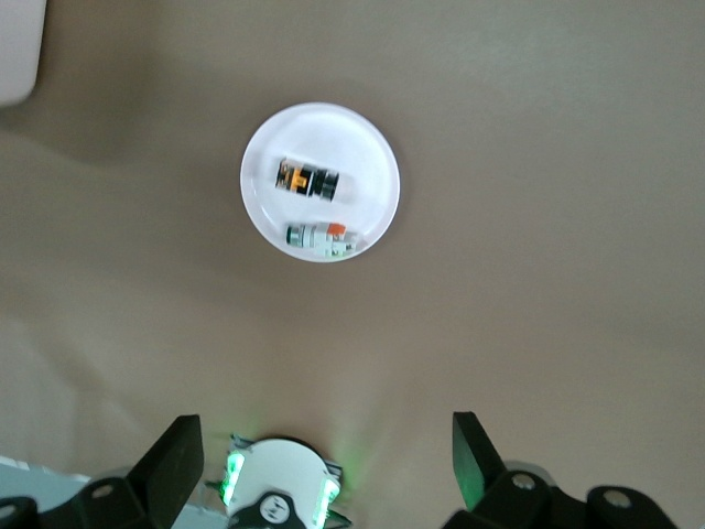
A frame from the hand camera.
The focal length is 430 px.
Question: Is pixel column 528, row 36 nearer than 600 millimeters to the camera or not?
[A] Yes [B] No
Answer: A

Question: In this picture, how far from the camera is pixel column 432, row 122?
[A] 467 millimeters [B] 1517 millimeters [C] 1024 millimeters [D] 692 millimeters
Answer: A

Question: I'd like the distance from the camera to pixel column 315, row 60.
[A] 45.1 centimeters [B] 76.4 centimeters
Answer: A

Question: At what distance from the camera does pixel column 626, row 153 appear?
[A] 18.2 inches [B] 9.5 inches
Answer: A

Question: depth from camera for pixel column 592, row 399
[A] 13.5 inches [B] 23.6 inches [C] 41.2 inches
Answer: B

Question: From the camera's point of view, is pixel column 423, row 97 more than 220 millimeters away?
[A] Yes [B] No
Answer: A

